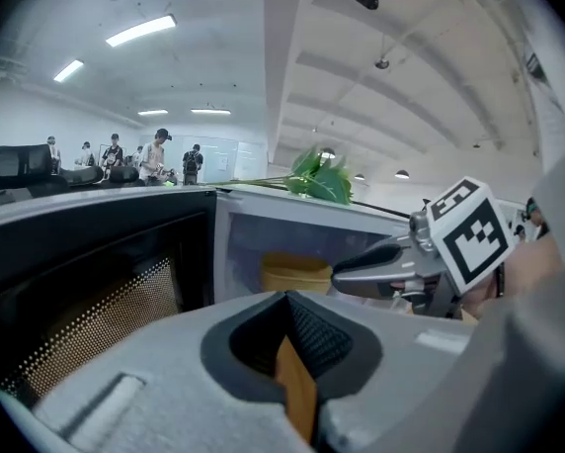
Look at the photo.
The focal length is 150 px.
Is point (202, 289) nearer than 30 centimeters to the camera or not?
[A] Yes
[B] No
A
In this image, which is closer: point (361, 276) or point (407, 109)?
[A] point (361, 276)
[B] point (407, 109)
A
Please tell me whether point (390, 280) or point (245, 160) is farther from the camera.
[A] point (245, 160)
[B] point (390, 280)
A
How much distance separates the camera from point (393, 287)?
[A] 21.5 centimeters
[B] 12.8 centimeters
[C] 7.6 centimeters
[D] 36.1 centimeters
B
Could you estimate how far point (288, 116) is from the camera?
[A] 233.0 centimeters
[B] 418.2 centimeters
B
